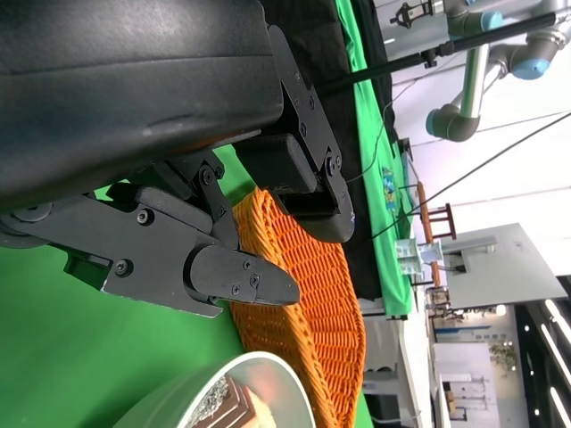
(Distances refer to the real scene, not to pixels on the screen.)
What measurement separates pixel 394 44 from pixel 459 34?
274 mm

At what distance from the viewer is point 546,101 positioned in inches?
60.65

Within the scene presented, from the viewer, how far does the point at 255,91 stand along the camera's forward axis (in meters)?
0.09

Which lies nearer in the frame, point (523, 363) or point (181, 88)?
point (181, 88)

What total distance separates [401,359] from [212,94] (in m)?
1.24

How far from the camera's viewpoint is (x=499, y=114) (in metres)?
1.61

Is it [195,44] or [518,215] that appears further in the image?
[518,215]

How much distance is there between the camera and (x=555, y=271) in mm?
1981

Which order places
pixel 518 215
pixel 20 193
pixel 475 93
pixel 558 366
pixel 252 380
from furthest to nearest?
pixel 558 366 → pixel 518 215 → pixel 475 93 → pixel 252 380 → pixel 20 193

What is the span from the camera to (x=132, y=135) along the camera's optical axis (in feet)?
0.20

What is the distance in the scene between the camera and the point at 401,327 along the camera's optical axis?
1104 millimetres

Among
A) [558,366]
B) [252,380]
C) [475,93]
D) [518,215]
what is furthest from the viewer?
[558,366]

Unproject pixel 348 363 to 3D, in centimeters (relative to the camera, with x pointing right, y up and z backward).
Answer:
(7.3, -19.2, -44.9)

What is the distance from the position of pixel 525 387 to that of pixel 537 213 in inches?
148.03

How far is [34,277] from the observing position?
19.2 cm

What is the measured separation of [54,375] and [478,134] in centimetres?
188.1

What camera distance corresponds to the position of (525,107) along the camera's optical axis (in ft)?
5.16

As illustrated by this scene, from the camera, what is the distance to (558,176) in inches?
66.54

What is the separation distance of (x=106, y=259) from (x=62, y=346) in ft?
0.54

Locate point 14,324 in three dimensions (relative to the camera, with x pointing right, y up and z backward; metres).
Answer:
(-0.145, -0.057, -0.180)

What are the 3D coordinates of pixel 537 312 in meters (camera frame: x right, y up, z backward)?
(3.055, -1.217, -4.278)

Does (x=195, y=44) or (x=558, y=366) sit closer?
(x=195, y=44)

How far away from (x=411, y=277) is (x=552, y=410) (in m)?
4.72
